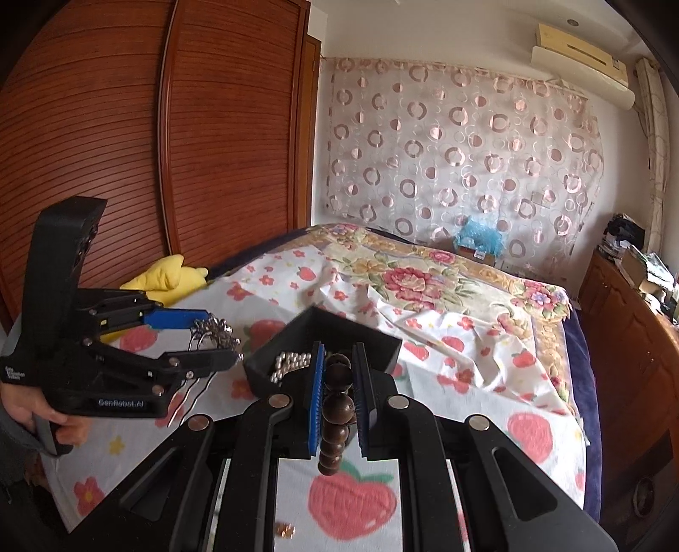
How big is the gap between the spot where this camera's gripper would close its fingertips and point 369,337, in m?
0.18

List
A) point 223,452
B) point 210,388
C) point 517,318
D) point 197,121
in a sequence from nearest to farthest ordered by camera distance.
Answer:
point 223,452 → point 210,388 → point 197,121 → point 517,318

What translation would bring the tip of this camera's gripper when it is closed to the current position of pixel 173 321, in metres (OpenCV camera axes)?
(-0.137, -0.007, 0.054)

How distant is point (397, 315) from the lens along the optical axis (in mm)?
856

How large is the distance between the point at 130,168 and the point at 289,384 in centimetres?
92.3

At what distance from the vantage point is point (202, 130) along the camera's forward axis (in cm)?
74.3

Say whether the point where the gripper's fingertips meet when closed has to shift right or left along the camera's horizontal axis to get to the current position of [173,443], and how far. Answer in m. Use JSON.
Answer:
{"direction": "left", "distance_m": 0.048}

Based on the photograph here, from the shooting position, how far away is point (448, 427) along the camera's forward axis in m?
0.07

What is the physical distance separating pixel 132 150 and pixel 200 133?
0.885 feet

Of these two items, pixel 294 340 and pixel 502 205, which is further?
pixel 502 205

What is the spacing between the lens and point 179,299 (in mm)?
602

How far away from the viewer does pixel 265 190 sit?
3.796ft

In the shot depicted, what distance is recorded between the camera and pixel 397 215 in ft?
6.73

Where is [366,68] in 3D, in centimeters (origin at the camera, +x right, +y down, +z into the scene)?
(23.2, -177.1, 157.2)

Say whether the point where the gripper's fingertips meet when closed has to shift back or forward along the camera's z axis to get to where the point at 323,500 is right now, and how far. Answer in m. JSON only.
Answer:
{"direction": "forward", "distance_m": 0.045}

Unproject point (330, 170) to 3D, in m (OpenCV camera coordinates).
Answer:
(-0.071, -1.020, 2.160)

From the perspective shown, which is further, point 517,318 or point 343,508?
point 517,318

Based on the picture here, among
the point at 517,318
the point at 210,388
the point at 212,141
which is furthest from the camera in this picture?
the point at 517,318

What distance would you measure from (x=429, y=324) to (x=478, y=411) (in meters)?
0.58

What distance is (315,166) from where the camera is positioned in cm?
220.0

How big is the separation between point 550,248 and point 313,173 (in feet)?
6.93

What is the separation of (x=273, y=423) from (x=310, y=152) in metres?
2.37

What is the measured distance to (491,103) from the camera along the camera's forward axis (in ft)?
4.19

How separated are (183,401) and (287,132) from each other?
1.26 meters

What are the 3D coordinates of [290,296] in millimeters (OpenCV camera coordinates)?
(-165, 36, 891)

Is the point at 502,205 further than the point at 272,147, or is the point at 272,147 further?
the point at 502,205

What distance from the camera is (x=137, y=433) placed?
19.4cm
